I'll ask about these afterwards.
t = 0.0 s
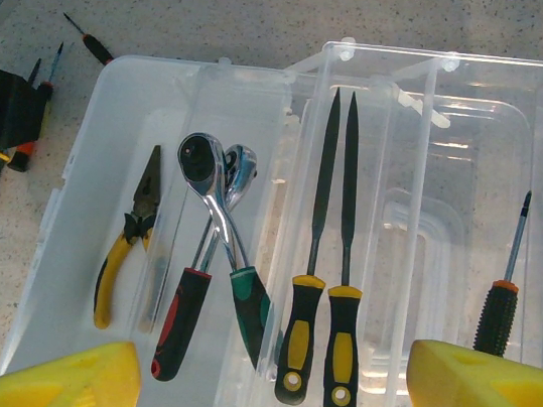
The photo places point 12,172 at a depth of 38 cm.
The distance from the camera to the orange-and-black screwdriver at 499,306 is 18 cm.
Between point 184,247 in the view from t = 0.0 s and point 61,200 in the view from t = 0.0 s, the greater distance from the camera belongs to point 184,247 in the view from t = 0.0 s.
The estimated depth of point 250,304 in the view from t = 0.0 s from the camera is 22 cm.
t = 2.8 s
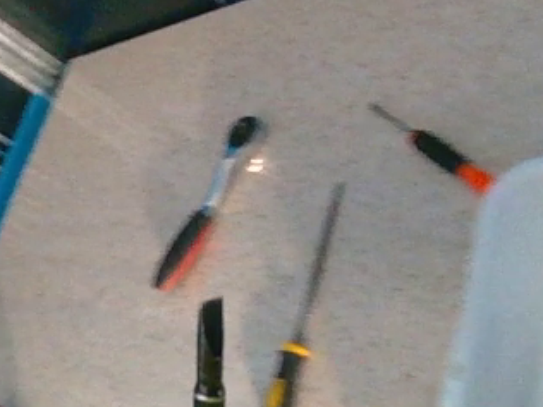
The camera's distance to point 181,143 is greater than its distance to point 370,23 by 8 cm.
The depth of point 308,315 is 42 cm.
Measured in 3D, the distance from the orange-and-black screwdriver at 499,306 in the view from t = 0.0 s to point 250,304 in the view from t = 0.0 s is 13 cm.
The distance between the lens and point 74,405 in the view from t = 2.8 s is 52 cm.
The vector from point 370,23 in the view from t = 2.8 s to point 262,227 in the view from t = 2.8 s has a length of 17 cm.
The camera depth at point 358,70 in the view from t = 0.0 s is 24 cm.
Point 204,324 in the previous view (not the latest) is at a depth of 31 cm.
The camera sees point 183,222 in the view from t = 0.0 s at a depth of 34 cm.
